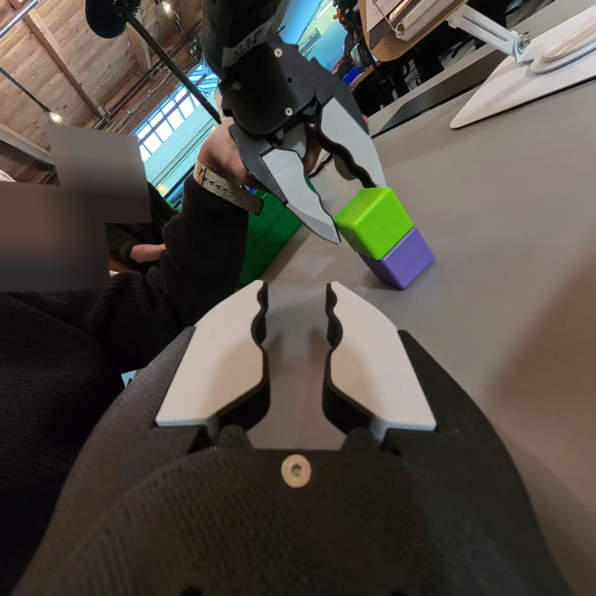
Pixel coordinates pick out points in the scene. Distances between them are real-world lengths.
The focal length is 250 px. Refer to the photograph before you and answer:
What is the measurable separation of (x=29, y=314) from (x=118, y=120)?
22.123ft

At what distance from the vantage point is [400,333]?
0.307 feet

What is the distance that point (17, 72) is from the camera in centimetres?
311.0

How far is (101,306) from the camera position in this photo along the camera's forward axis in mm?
323

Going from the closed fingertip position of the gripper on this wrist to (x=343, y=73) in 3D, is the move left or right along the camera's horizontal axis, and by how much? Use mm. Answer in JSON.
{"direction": "right", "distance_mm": 418}

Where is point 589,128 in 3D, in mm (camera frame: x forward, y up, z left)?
(199, 135, -232)

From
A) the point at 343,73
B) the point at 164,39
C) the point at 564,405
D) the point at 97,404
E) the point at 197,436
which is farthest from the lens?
the point at 164,39

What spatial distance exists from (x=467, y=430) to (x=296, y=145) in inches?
9.39

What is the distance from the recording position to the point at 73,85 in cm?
392.6

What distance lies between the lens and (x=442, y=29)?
1.383 metres

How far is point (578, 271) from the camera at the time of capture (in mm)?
145

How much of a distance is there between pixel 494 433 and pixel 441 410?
12 millimetres

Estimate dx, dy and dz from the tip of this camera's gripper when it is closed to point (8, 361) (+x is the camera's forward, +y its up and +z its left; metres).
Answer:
(0.098, -0.069, 0.281)

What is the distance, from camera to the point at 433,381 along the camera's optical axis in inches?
2.95

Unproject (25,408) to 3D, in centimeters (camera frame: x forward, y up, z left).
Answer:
(22.3, -9.8, 24.2)

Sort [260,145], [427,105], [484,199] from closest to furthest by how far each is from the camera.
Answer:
1. [260,145]
2. [484,199]
3. [427,105]

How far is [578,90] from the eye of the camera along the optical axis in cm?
23.5

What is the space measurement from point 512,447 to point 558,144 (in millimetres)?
249

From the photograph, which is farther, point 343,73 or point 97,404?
point 343,73

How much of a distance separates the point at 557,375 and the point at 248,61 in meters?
0.277

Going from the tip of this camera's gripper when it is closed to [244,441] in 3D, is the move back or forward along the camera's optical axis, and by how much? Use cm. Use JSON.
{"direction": "back", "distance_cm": 8.7}

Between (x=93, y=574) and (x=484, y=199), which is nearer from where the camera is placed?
(x=93, y=574)

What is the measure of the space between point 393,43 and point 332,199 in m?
0.248

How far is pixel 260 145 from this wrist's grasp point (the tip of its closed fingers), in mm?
129

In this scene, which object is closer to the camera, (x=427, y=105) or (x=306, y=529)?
(x=306, y=529)

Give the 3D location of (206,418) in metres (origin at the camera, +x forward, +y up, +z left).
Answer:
(0.064, -0.031, 0.023)

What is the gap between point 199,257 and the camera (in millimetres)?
322
